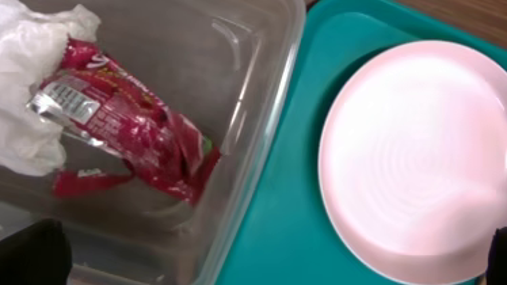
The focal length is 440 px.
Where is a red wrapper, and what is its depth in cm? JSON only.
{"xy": [91, 98], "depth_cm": 25.0}
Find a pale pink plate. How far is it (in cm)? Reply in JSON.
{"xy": [431, 162], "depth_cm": 35.2}
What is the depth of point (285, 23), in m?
0.242
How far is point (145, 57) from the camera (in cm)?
32.0
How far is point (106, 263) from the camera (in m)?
0.293
